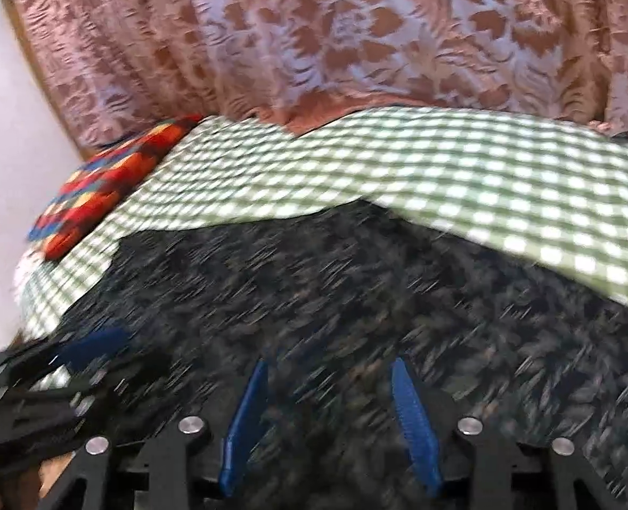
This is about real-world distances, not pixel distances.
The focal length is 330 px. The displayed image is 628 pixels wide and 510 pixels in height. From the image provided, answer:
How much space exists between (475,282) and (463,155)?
18.3cm

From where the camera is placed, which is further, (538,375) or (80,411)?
(538,375)

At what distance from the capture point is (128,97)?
0.678 m

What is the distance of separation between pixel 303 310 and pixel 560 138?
34.2 centimetres

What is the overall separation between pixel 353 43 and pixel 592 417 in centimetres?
50.6

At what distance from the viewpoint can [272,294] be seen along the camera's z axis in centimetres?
22.5

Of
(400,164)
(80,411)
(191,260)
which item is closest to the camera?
(80,411)

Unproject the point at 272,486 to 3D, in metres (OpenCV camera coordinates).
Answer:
(-0.021, 0.108, 0.126)

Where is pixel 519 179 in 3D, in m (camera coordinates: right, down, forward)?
(0.189, -0.075, 0.256)

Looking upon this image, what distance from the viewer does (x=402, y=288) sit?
0.197m

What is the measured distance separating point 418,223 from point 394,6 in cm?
32.9

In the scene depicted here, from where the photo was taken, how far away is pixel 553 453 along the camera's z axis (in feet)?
0.172

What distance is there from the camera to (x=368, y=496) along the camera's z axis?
115 millimetres

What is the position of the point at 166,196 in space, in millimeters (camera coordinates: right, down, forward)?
(-234, -97, 479)

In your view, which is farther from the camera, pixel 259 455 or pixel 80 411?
pixel 259 455

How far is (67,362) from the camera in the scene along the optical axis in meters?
0.165

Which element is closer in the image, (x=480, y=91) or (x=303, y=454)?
(x=303, y=454)

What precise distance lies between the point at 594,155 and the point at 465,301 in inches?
10.42

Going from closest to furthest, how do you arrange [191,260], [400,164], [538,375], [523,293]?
1. [538,375]
2. [523,293]
3. [191,260]
4. [400,164]

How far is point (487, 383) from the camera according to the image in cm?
13.8

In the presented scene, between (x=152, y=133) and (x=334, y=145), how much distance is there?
0.433m

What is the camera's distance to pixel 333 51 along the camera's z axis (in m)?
0.434

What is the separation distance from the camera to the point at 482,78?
1.179 ft
